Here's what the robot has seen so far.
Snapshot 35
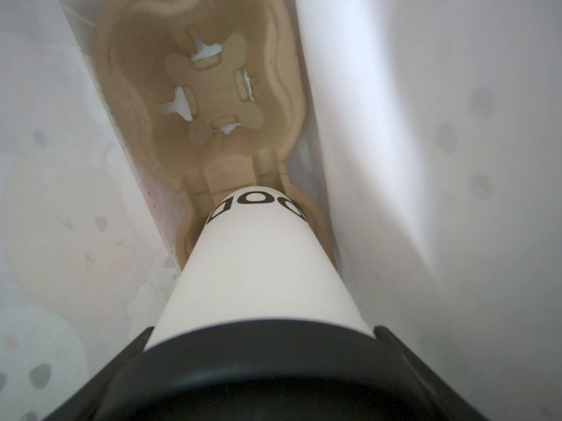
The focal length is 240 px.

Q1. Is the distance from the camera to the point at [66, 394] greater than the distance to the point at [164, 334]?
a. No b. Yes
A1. b

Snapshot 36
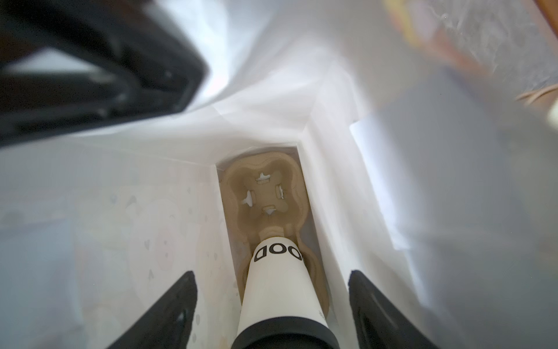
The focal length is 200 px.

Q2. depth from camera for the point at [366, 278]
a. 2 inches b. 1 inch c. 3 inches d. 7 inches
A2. c

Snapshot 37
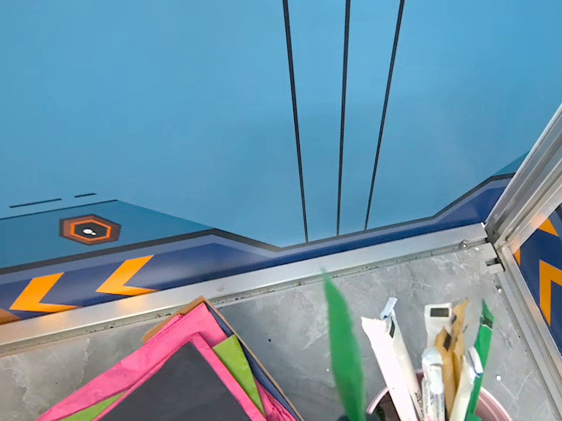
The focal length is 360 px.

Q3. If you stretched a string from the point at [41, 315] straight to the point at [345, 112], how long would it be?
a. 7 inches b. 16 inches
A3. b

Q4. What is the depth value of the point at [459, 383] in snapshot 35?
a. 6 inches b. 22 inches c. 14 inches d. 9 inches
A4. a

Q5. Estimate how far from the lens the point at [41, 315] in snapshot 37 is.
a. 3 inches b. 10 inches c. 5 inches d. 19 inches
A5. d

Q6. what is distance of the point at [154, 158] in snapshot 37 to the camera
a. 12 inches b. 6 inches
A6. a

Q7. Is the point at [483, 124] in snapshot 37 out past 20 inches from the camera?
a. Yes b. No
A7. b

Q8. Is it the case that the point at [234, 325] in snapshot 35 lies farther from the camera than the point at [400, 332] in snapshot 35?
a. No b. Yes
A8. a

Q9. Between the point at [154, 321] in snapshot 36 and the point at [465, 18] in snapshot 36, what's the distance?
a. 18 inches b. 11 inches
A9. a

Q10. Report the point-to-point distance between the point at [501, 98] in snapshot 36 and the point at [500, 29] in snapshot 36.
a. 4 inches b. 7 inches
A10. a

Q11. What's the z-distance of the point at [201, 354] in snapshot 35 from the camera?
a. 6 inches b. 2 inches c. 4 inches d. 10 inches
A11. b

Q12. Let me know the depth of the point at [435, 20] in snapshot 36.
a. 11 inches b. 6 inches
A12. a

